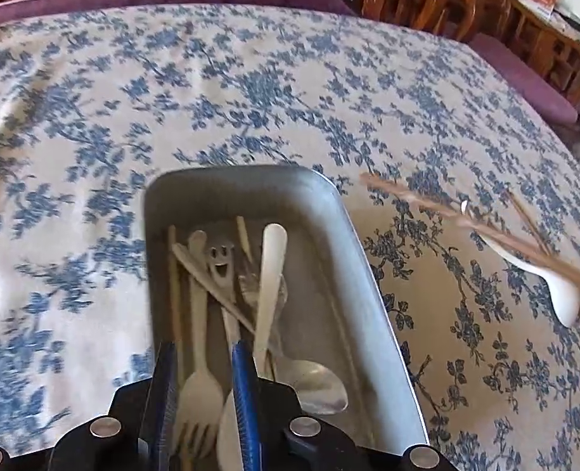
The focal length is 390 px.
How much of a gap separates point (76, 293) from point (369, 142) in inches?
12.09

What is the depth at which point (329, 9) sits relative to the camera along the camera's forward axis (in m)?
0.989

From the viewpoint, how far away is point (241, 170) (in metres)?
0.248

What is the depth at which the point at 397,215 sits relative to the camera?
331 mm

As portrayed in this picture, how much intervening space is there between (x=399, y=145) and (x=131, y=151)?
27.1 centimetres

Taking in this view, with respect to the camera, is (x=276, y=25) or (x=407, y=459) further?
(x=276, y=25)

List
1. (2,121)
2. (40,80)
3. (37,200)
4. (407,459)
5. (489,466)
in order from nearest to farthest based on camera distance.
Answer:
(407,459) < (489,466) < (37,200) < (2,121) < (40,80)

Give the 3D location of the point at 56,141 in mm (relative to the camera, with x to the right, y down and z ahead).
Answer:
(-208, -89, 301)

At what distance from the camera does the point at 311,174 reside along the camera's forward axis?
256 mm

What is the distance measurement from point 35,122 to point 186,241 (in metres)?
0.219

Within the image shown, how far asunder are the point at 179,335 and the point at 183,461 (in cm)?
7.5

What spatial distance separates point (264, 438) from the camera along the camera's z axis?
0.249 feet

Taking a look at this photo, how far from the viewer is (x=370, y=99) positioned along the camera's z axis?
0.454m

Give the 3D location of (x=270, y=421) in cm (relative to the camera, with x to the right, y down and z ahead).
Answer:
(-0.3, 4.2, 8.2)

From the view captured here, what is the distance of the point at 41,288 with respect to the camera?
214mm

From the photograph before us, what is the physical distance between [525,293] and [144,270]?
12.85 inches

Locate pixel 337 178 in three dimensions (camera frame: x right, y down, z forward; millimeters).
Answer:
(43, -50, 343)

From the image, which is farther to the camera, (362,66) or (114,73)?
(362,66)

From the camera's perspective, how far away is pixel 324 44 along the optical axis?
1.761ft

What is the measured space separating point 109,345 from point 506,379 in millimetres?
287

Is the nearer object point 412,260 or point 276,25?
point 412,260

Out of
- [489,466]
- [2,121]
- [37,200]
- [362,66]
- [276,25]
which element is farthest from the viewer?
[276,25]

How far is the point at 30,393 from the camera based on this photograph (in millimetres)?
173
